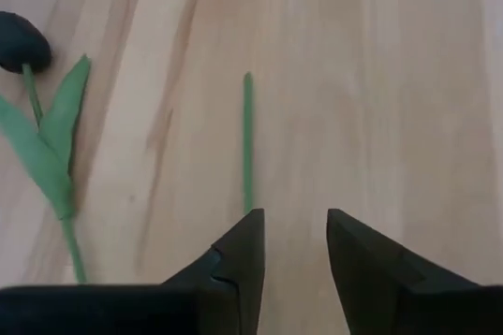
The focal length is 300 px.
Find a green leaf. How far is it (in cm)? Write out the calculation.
Position in the image: (44, 167)
Edges: (15, 152), (40, 136)
Span in pixels = sqrt((40 - 15)**2 + (152 - 136)**2) = 30 px
Physical span ~ 1.8 cm
Distance from the camera = focal length * physical span / span in pixels = 300 * 1.8 / 30 = 18.0 cm
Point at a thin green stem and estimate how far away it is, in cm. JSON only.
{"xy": [247, 80], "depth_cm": 19.7}
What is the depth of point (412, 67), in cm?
18.3
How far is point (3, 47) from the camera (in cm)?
20.0
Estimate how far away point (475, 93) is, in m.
0.173
